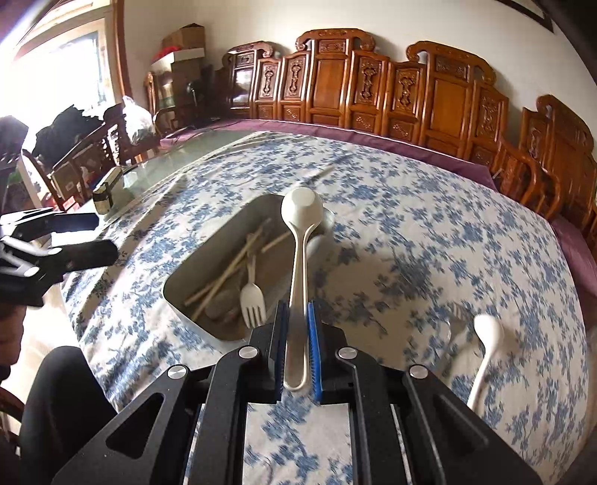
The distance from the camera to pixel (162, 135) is 134.5 centimetres.
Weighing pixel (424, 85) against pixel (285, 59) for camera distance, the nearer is pixel (424, 85).
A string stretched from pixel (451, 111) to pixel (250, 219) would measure 122.6 centimetres.
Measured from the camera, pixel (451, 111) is 83.1 centimetres away.
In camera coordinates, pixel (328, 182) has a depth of 46.0 centimetres.
